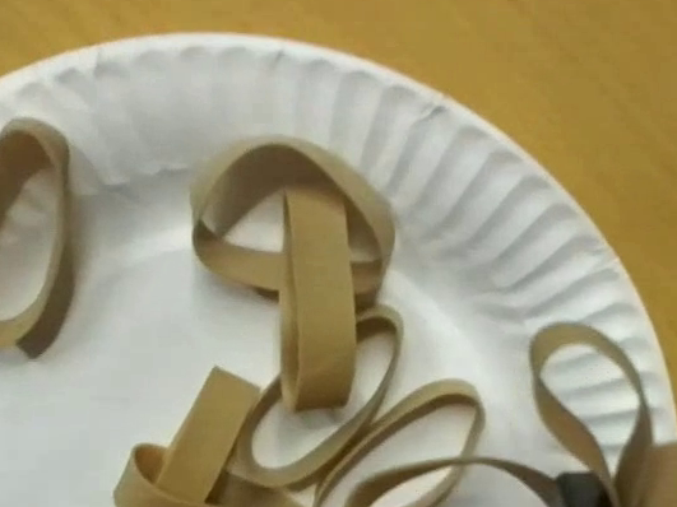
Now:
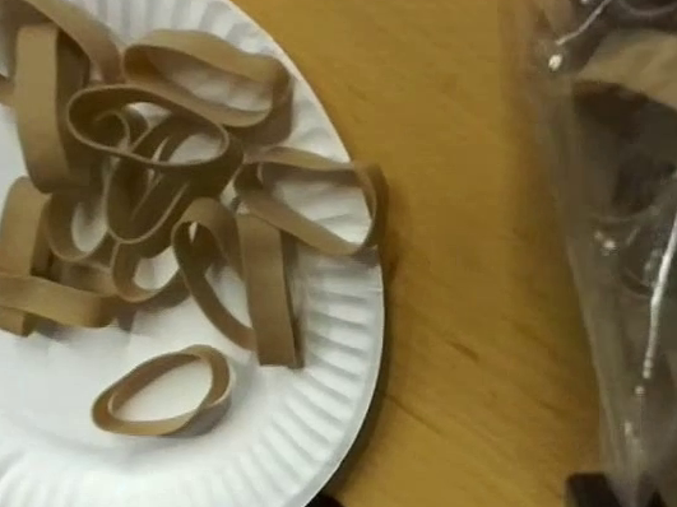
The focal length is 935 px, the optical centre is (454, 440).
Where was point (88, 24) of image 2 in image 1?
[374, 199]
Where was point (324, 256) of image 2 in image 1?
out of view
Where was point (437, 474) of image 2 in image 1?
out of view
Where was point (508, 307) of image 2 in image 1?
out of view
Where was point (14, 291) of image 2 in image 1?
out of view
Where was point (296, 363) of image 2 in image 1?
out of view
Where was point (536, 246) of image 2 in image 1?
out of view
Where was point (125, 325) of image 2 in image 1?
out of view
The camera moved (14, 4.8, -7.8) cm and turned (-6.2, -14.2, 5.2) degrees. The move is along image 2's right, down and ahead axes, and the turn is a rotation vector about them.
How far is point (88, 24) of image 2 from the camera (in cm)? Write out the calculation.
Match in image 1: (374, 199)
Lens distortion: small
Without the rotation = (374, 199) rotated by (6.2, 14.2, -5.2) degrees = (581, 83)
Shift in x = 581 - 88 = 493 px
Pixels from centre = 581 - 454 = 127 px
Depth = (focal length * move right - pixels from centre * move ahead) / shift = (935 * 14 - 127 * (-7.8)) / 493 = (13090 - (-990.6)) / 493 = 14080.6 / 493 = 28.6 cm
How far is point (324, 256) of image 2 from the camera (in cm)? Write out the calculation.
Match in image 1: out of view, so can't triangulate
Depth by eye ≈ 30.3 cm
